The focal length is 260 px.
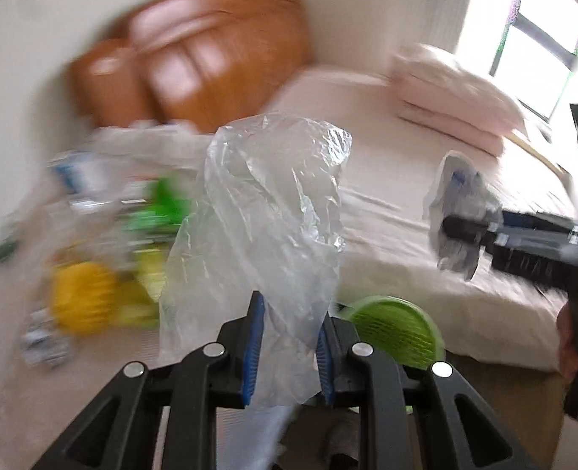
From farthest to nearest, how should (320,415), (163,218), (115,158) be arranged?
(320,415), (115,158), (163,218)

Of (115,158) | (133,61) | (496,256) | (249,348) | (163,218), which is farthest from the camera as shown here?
(133,61)

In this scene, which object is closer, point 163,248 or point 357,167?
point 163,248

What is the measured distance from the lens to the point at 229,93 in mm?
763

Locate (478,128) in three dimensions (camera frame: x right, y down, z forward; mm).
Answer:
(904, -515, 931)

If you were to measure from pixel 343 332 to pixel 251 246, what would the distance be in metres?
0.061

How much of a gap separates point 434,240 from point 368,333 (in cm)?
58.9

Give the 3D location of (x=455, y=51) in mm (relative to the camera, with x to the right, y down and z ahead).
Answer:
(1309, -1446, 1358)

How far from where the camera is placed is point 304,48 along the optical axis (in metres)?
1.293

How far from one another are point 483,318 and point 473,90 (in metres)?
0.942

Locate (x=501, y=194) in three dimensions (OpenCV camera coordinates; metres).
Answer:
(0.911, -0.177, 0.835)

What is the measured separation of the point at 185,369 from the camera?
0.065 meters

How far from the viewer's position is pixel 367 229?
68.7 centimetres

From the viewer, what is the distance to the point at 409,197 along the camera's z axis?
30.37 inches

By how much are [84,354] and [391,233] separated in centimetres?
71.1

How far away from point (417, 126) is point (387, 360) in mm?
1265

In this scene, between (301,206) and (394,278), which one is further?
(394,278)

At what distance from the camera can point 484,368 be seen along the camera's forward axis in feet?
2.726

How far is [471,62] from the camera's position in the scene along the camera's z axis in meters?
1.432

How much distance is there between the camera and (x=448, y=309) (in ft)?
1.924

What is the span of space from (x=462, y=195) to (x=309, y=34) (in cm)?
168.9

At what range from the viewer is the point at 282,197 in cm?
13.1

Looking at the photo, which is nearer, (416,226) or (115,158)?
(115,158)
